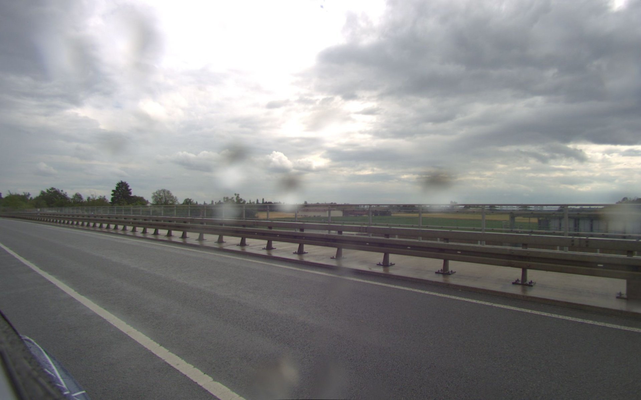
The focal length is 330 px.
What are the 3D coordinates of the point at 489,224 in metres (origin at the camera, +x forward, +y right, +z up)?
(8.96, 4.68, -0.66)

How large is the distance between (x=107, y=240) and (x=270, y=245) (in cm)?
857

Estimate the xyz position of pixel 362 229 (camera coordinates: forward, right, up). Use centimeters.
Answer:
(776, 109, -70)

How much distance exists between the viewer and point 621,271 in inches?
181

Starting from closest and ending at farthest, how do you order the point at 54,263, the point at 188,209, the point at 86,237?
the point at 54,263 < the point at 86,237 < the point at 188,209

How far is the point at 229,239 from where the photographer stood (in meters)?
13.0

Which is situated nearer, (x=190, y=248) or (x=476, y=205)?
(x=476, y=205)

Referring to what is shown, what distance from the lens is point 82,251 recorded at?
421 inches

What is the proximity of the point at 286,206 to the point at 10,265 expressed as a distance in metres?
8.79

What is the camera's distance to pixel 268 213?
49.2 ft

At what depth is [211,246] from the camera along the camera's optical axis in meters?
11.1

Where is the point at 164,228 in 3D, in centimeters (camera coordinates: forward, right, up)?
(1388, -629, -121)

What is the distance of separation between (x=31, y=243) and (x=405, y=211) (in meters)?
14.6

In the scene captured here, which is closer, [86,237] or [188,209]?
[86,237]

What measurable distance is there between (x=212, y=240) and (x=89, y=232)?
1058 cm

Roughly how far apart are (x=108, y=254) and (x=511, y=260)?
10.5 m

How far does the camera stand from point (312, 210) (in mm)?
13166

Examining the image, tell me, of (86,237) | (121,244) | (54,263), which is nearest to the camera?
(54,263)

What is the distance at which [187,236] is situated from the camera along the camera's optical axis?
551 inches

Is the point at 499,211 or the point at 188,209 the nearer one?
the point at 499,211

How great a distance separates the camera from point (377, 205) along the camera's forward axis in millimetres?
11212

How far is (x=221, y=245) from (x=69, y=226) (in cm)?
2016

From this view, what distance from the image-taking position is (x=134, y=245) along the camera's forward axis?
39.7 ft
